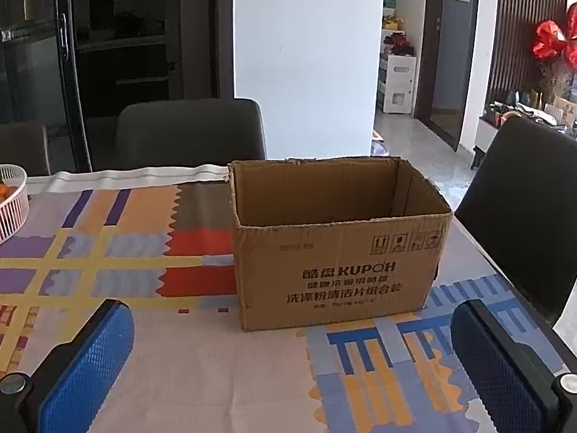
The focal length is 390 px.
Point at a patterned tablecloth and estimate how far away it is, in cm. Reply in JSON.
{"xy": [196, 368], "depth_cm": 38.1}
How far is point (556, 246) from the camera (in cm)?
71.6
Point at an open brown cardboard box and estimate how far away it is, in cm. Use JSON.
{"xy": [335, 250], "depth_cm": 38.3}
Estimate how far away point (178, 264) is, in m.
0.536
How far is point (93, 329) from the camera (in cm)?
9.4
